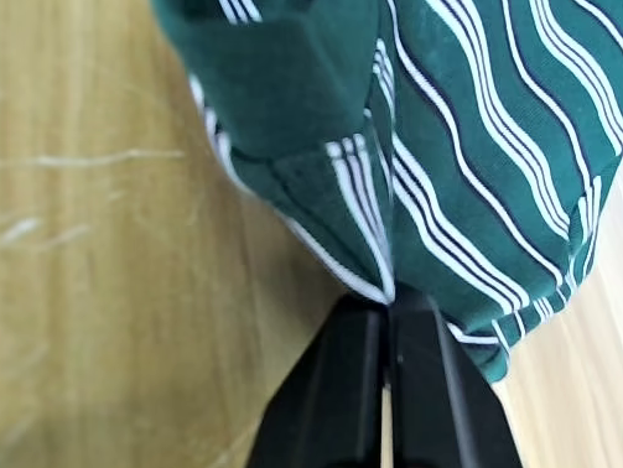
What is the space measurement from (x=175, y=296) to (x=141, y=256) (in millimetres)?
12

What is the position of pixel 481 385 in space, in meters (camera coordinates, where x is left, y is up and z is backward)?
(-0.029, -0.026, -0.060)

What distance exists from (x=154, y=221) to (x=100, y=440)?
0.157 ft

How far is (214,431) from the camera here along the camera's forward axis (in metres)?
0.085

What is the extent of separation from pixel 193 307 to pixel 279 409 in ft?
0.125

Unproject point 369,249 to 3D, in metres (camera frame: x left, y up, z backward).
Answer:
(-0.012, -0.003, -0.079)

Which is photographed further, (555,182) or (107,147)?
(555,182)

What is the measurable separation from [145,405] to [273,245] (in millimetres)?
48

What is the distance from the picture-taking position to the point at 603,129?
0.488 feet

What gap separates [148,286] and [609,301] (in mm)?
294

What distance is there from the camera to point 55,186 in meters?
0.091

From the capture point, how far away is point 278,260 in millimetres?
104

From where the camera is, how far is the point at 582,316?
21.3 cm

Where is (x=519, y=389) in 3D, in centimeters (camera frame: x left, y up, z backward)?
(-9.1, -6.8, -15.2)

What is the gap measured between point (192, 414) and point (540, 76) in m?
0.159

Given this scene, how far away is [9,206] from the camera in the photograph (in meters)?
0.088

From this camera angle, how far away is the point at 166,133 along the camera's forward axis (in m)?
0.100

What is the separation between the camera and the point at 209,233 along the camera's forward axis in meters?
0.096

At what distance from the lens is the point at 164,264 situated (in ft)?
0.297

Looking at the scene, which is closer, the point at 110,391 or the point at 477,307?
the point at 110,391

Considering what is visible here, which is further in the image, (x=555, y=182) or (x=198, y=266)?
(x=555, y=182)
